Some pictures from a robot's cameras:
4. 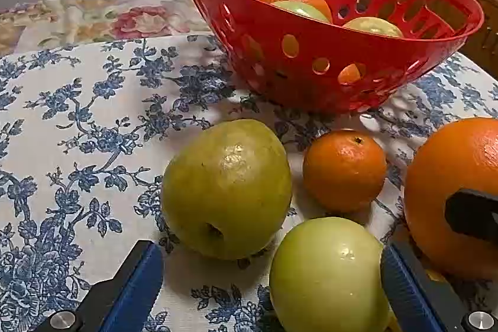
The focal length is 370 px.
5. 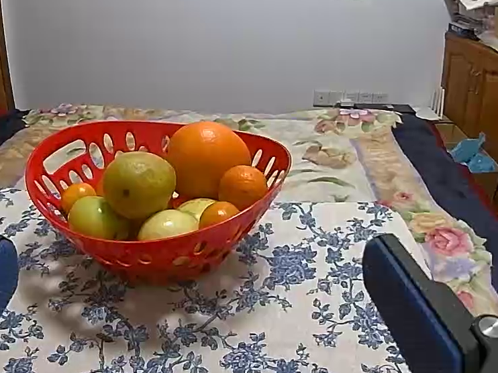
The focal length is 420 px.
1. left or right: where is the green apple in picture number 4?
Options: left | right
right
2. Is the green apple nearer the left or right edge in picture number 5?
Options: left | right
left
